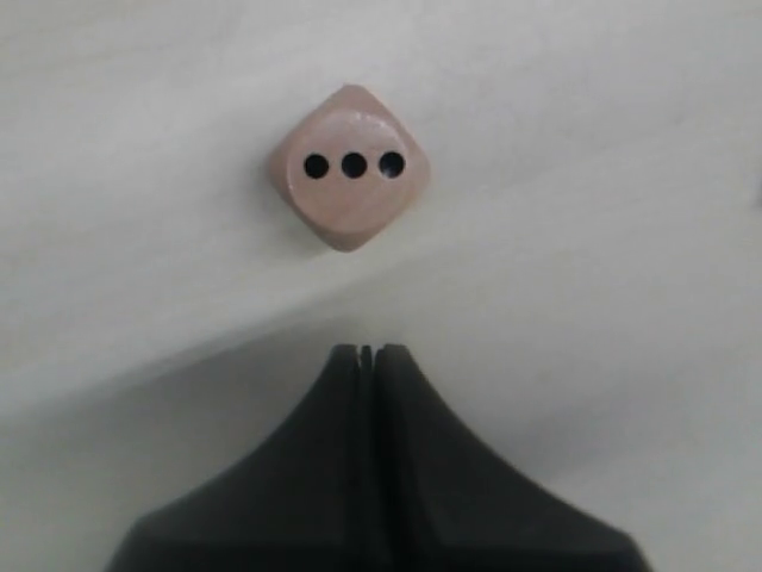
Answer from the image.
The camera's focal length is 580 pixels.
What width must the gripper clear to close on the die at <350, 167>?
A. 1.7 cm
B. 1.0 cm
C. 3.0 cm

C

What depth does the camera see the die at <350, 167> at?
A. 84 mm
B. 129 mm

B

